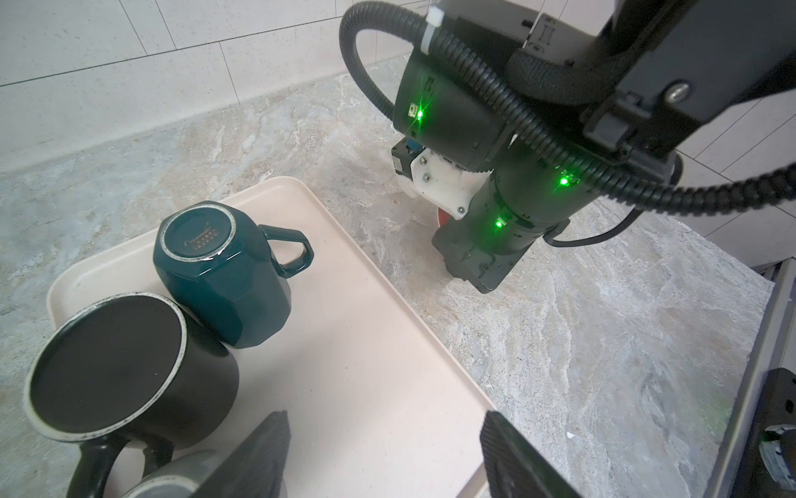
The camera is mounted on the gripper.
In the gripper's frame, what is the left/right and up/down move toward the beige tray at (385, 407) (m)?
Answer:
left: 0.001 m and down: 0.130 m
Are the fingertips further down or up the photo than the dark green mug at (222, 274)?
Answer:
down
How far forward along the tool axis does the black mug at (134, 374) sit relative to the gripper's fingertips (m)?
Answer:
0.050 m
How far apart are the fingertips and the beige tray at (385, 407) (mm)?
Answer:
166 mm
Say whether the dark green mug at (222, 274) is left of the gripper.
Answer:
yes
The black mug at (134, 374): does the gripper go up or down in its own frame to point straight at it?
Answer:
down
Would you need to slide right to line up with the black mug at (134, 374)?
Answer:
no
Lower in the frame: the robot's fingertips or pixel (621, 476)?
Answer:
pixel (621, 476)
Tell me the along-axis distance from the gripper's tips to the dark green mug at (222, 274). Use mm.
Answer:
97 mm
